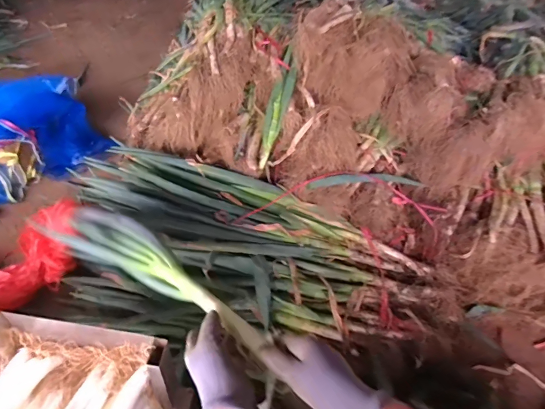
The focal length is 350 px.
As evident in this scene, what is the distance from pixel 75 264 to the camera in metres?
0.829

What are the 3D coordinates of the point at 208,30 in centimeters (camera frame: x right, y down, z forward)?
(-20.1, -53.8, 106.6)

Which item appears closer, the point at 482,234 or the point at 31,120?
the point at 482,234

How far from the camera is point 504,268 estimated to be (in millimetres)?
926

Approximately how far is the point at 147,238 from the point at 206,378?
289mm

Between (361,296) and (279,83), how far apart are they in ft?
1.948

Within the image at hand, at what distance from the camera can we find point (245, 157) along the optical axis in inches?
39.74

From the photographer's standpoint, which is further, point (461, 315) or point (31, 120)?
point (31, 120)

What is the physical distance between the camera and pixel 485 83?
1.039 metres

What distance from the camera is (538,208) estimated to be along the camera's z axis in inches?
37.99

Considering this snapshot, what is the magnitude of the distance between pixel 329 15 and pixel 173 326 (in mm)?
912

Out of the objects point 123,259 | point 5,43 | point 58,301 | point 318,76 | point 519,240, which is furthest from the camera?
point 5,43

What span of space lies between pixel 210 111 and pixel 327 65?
14.28 inches

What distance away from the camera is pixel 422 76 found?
1.007m

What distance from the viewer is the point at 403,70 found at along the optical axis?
1021 millimetres

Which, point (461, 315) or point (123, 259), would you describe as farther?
point (461, 315)

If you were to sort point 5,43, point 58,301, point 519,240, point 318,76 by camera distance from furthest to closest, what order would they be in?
point 5,43 → point 318,76 → point 519,240 → point 58,301

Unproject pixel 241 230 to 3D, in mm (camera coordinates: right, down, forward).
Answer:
(-82, 65, 879)

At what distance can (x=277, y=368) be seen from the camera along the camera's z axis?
397 millimetres

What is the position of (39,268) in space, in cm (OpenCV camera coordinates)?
(-61.3, 16.9, 85.2)

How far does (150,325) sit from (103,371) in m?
0.277

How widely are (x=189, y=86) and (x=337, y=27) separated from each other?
0.453 meters

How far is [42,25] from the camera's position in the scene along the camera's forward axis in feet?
6.823
